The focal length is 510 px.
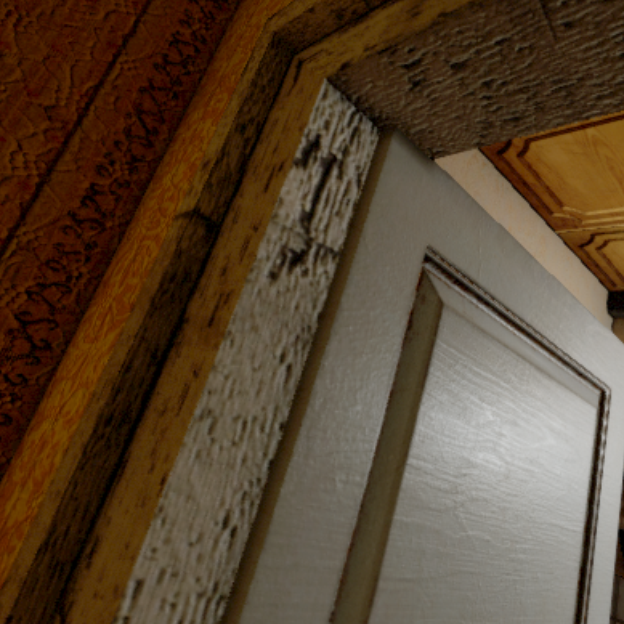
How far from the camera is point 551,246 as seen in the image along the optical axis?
2405 mm

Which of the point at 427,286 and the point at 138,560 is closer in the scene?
the point at 138,560

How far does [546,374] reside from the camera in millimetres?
1071

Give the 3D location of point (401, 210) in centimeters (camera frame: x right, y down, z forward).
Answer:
(14, -16, 78)

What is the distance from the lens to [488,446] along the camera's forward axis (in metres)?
0.93

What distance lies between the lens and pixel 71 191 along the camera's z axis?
1097mm

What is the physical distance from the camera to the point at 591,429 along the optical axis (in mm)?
1212

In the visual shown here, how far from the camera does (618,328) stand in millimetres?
2839

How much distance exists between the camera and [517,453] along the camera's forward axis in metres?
0.99

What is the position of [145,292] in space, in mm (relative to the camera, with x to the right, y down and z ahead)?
(-233, -31, 769)

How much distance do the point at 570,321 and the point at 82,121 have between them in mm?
1162

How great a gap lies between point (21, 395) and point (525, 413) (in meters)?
0.97

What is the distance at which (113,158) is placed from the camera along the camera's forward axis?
114 centimetres

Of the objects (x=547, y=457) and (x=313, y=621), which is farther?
(x=547, y=457)

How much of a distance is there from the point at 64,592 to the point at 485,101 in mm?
796

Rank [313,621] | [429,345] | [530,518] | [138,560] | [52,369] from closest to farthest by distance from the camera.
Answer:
[138,560] < [313,621] < [429,345] < [530,518] < [52,369]

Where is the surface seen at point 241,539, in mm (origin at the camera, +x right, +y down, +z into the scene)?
(-79, 267, 655)

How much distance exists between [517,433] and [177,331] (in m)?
0.67

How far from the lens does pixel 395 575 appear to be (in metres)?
0.78

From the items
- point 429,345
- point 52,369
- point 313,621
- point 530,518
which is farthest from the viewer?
point 52,369

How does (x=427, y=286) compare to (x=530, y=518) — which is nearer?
(x=427, y=286)

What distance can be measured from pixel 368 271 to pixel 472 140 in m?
0.26

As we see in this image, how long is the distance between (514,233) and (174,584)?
78.8 inches
